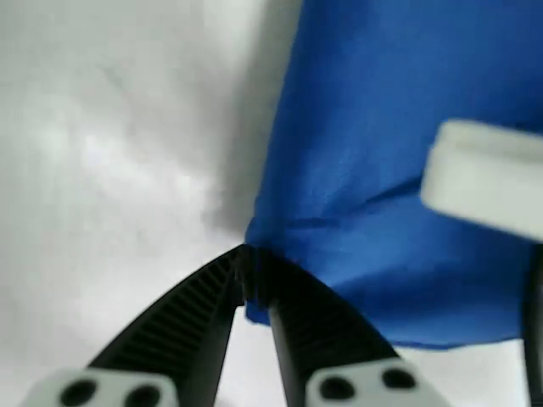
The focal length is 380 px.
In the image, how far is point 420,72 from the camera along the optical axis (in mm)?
108

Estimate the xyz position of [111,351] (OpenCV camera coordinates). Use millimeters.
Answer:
(-35, 32, 84)

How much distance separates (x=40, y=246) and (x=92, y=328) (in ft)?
0.18

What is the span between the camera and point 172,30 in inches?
4.42

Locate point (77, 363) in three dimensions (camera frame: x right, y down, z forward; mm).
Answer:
(-106, 87, 211)

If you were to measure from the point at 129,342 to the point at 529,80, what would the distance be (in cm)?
12.7

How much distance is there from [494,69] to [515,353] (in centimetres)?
15.9

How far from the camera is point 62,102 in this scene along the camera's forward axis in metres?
0.12

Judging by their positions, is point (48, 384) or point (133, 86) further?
point (133, 86)

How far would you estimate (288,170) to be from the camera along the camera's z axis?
123 mm

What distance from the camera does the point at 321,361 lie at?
0.08m

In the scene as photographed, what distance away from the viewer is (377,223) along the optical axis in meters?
0.13

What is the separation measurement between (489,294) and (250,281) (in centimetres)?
9.4

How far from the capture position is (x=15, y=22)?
11.1 centimetres

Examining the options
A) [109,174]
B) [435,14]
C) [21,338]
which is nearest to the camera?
[435,14]

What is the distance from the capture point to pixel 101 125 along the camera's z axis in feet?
0.42

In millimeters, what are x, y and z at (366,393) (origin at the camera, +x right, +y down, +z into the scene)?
(18, 35, 71)

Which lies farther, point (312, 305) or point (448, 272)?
point (448, 272)

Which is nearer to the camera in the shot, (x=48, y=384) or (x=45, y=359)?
(x=48, y=384)

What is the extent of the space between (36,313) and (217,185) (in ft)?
0.40

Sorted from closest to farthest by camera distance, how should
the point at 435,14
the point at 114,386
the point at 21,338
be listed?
the point at 114,386
the point at 435,14
the point at 21,338

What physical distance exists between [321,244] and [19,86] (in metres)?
0.11

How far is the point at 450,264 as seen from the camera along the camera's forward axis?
5.63 inches
